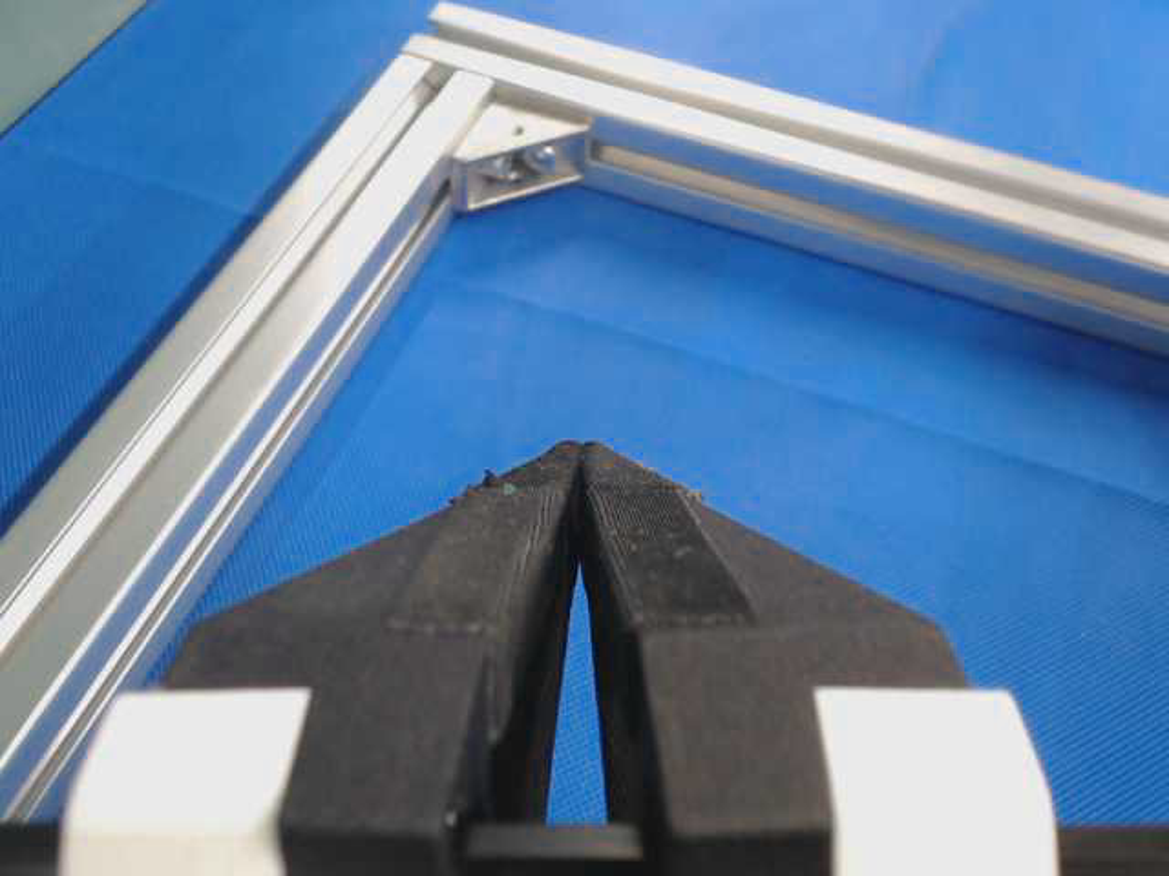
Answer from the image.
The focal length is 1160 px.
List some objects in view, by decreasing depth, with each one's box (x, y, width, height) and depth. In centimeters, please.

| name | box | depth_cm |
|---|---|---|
| metal corner bracket | [451, 100, 137, 112] | 31.9 |
| silver aluminum frame | [0, 4, 1169, 814] | 22.7 |

